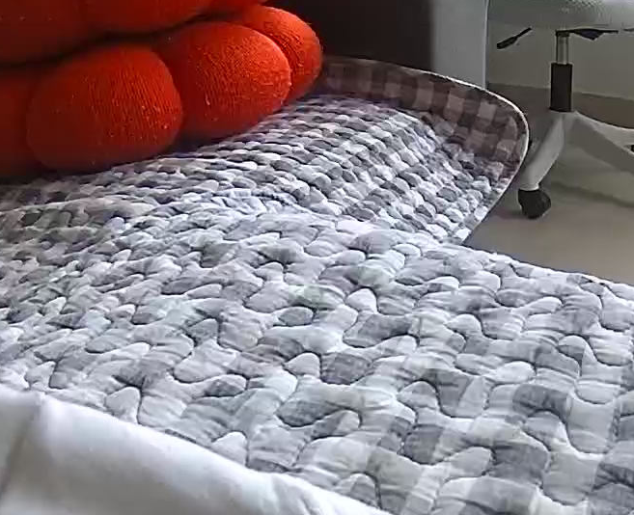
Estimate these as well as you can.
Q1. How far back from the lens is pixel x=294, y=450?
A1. About 215 mm.

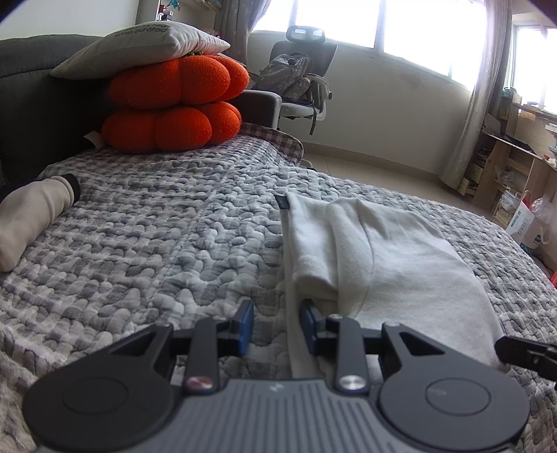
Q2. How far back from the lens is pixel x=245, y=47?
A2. About 1606 mm.

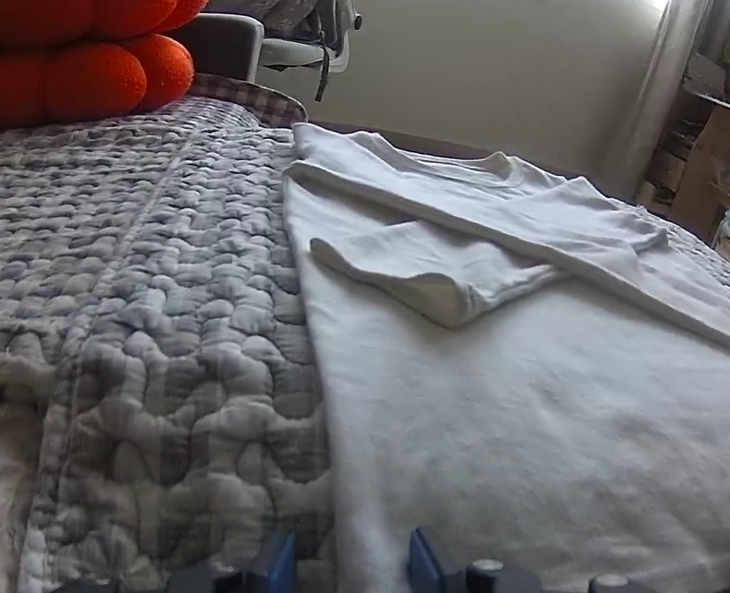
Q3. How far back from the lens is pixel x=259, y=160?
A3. About 441 mm.

